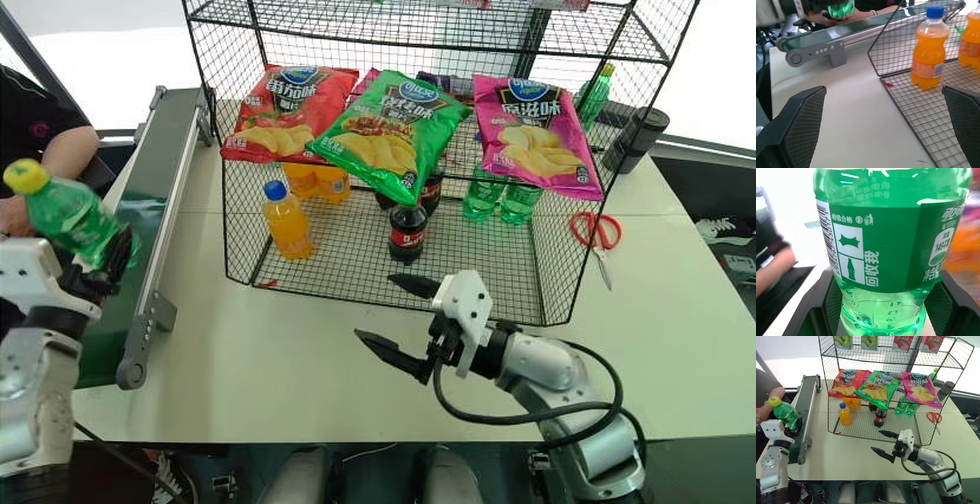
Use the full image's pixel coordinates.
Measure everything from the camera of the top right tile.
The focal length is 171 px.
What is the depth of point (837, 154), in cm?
25.2
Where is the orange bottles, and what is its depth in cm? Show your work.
Position in the image: (931, 47)
Endpoints: (922, 89), (937, 6)
Size in the image = √((937 − 922)² + (89 − 6)²) = 84 px
Real size ≈ 15.7 cm
Distance = focal length × real size / size in the image = 171 × 15.7 / 84 = 32.0 cm
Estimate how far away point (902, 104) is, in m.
0.325
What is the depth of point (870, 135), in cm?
27.6
